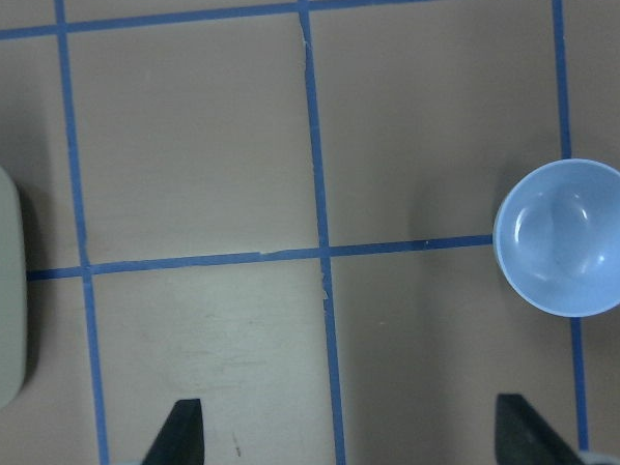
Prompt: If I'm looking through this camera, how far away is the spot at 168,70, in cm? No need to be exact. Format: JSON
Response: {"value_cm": 47}

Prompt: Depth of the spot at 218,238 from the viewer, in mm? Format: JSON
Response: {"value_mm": 483}

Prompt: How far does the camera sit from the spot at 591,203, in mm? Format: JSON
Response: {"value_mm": 459}

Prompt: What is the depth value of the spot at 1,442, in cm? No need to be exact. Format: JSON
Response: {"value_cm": 51}

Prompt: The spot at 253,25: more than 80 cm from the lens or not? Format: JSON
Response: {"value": false}

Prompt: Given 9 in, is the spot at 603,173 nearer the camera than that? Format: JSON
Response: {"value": false}

